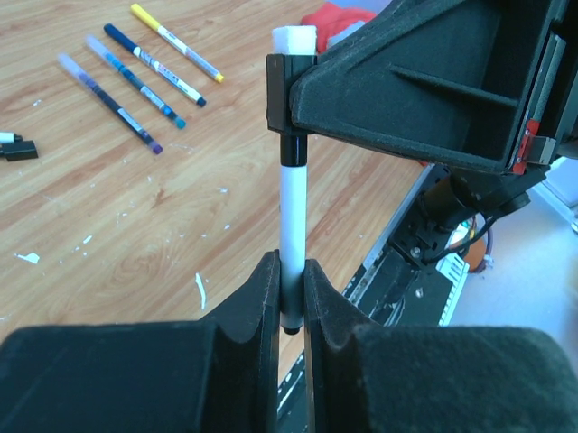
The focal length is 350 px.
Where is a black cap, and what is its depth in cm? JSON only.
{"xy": [16, 151], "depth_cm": 30.0}
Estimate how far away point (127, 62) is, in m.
0.402
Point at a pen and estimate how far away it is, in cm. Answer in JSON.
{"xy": [67, 62], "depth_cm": 36.2}
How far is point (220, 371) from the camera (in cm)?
4.5
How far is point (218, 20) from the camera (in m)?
0.498
